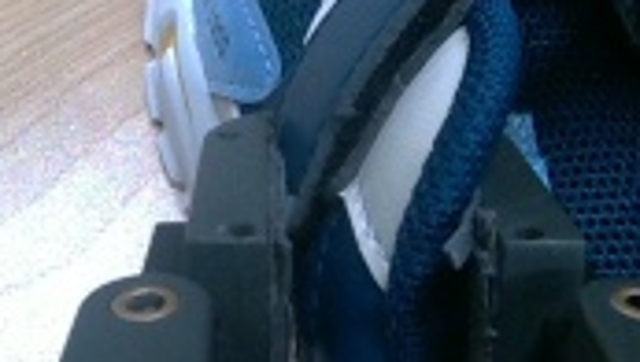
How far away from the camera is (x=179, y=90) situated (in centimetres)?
15.4

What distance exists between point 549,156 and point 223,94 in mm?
58

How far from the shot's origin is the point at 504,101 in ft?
0.244

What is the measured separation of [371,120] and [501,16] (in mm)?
16

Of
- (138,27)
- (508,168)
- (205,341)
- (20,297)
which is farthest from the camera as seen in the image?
(138,27)

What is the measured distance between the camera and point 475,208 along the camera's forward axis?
0.086m

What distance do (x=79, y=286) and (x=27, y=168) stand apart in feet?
0.088

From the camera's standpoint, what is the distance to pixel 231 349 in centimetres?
8.1

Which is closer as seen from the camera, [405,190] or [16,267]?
[405,190]

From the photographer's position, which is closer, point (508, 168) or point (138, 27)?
point (508, 168)

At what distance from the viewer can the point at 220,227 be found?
83mm

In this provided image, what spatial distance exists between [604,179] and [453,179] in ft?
0.117

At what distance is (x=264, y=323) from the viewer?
0.081 metres

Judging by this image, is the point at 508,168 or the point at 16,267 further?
the point at 16,267

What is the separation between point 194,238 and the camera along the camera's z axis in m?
0.082

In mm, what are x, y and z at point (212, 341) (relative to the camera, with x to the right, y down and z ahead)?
(-10, 15, 72)

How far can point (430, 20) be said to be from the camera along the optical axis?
0.076 m

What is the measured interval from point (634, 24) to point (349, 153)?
0.045 meters

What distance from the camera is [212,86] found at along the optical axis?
0.141 meters

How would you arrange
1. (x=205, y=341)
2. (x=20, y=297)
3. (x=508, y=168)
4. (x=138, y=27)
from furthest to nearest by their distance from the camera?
(x=138, y=27), (x=20, y=297), (x=508, y=168), (x=205, y=341)

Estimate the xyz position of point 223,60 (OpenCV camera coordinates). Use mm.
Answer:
(-17, -21, 138)

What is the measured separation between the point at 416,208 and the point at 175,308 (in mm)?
25

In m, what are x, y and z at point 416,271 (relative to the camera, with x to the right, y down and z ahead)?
(0.009, 0.009, 0.079)
